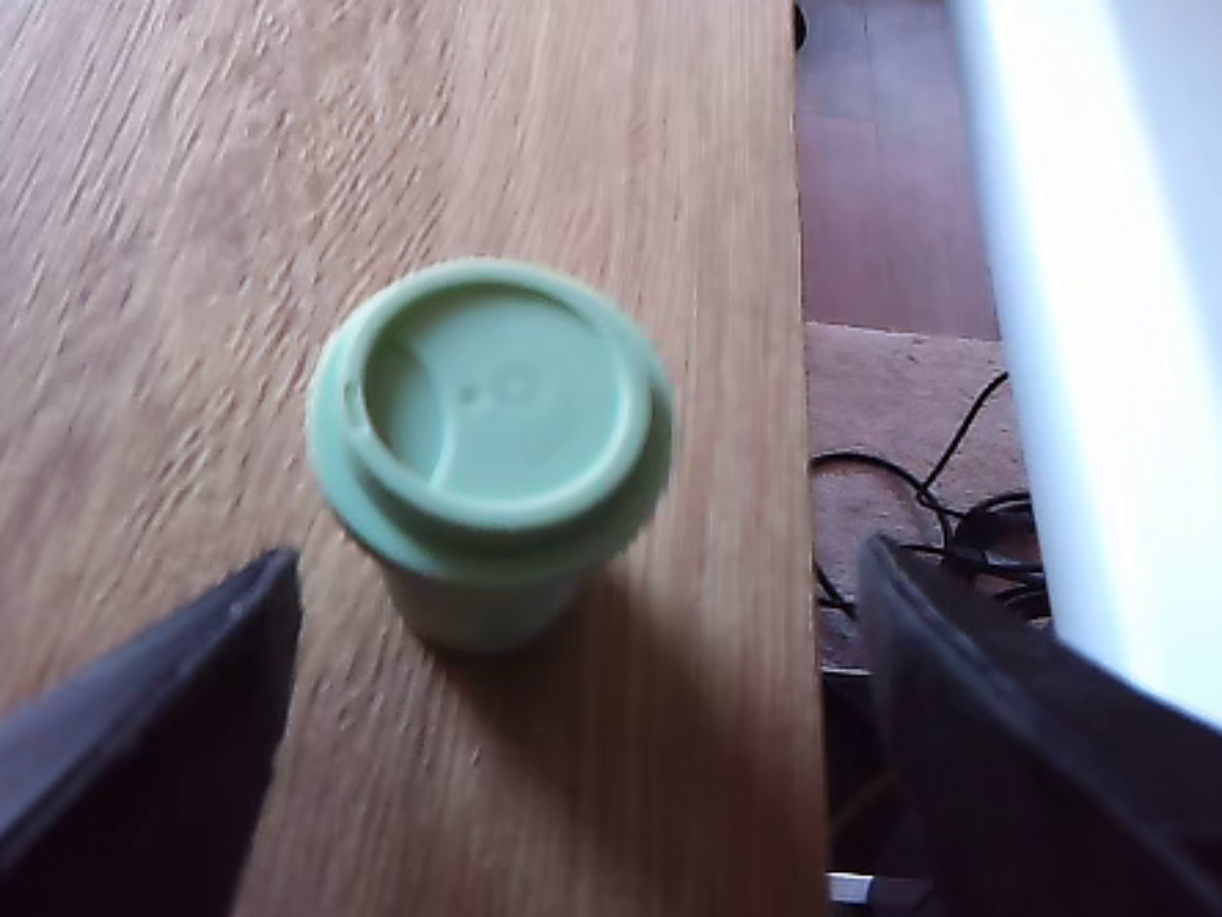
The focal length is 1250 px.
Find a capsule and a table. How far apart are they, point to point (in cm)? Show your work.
Capsule: pixel (491, 433), depth: about 11.8 cm
Table: pixel (48, 48), depth: about 20.0 cm
Gap across the image: about 8.9 cm
Depth gap = 20.0 - 11.8 = 8.2 cm
Total distance = sqrt(gap across the image^2 + depth gap^2) = sqrt(8.9^2 + 8.2^2) = 12.1 cm
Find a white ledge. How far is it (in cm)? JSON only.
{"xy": [1176, 185], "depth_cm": 19.3}
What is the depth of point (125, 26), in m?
0.204
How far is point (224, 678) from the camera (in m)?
0.108
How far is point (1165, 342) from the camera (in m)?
0.176
